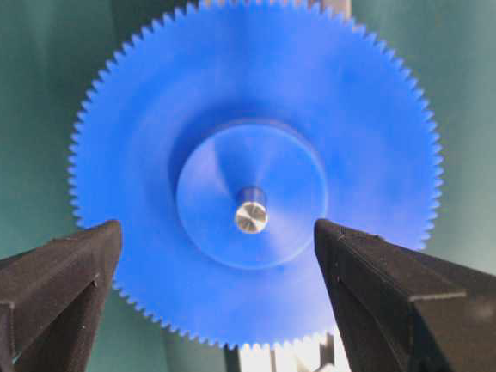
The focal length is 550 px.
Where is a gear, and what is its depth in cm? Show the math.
Position in the image: (245, 122)
Edges: (116, 286), (384, 46)
Span in pixels = √((384 − 116)² + (286 − 46)²) = 360 px
Physical span ≈ 15.2 cm
Distance from the camera = focal length × physical span ÷ span in pixels = 550 × 15.2 ÷ 360 = 23.2 cm
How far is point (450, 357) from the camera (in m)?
0.087
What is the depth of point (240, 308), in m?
0.244
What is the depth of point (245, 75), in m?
0.212
